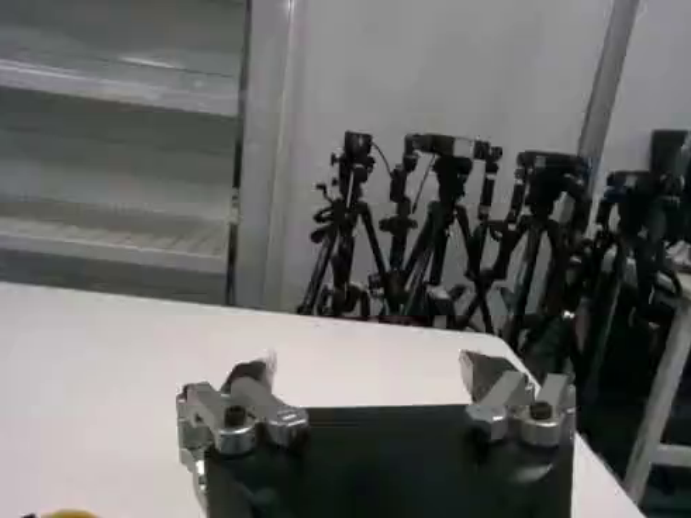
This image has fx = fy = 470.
> Measure the surface at (487, 90) to the surface at (383, 135), straight line. Roughly is fine.
~0.4 m
> Measure the surface at (73, 213) to the surface at (612, 248), straight line. Roughly is fine.
~1.6 m
> Measure the surface at (359, 42) to the surface at (192, 287), straight line. Roughly is fine.
~1.0 m
